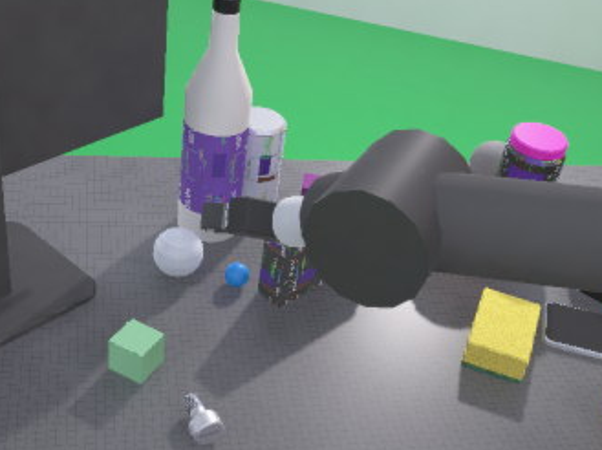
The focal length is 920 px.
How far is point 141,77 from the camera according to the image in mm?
1028

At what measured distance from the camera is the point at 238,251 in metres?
1.123

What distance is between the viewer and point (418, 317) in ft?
3.500

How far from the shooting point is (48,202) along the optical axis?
3.784 ft

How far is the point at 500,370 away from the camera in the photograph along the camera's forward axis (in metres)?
0.994

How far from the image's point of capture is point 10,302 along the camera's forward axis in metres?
0.985

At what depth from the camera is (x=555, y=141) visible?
114.0 cm

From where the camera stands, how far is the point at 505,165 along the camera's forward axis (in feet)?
3.793

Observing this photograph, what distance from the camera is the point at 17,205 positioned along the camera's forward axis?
44.85 inches
